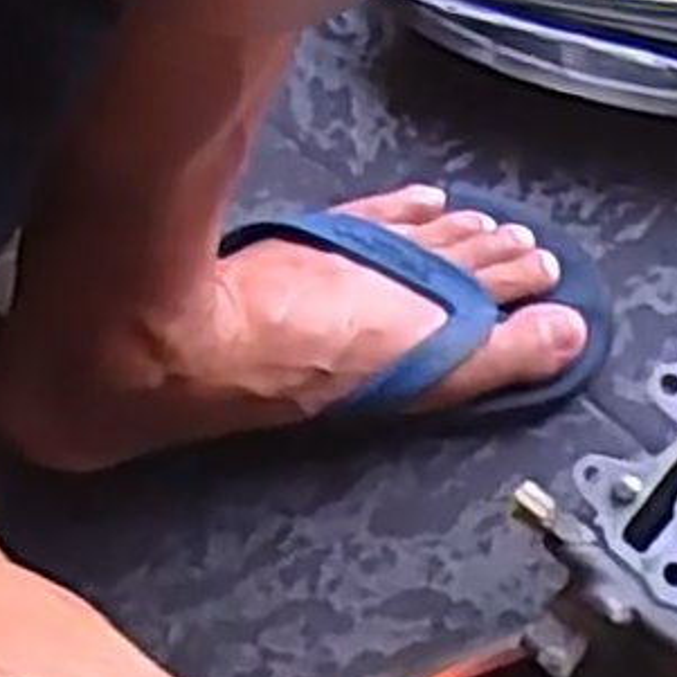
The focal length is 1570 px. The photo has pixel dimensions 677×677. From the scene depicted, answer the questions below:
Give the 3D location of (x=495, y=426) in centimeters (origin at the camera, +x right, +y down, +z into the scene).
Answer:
(6.8, 3.8, 68.0)

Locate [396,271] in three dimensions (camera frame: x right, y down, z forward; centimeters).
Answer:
(2.5, -2.8, 65.7)

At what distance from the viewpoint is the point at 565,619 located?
588 millimetres

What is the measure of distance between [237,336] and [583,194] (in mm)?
189

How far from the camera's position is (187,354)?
60.0 cm

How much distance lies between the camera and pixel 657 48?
69.1 centimetres

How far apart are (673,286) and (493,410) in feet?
0.32

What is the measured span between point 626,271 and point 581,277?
0.101ft

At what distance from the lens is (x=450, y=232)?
67.5 cm

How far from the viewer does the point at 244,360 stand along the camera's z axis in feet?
2.02

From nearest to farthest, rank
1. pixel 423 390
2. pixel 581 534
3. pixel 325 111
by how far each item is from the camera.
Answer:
pixel 581 534
pixel 423 390
pixel 325 111

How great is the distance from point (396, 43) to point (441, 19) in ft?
0.16

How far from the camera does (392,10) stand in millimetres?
715

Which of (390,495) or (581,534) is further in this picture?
(390,495)

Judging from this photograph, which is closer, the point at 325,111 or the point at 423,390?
the point at 423,390

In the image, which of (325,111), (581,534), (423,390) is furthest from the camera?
(325,111)

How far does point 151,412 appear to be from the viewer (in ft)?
1.99

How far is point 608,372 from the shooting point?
2.232 ft

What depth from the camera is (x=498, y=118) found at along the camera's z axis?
2.388ft

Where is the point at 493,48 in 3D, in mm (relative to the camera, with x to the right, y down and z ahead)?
(69, -130, 691)

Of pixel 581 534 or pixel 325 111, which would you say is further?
pixel 325 111

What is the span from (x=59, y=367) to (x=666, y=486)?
230mm

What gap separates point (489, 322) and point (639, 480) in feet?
0.37
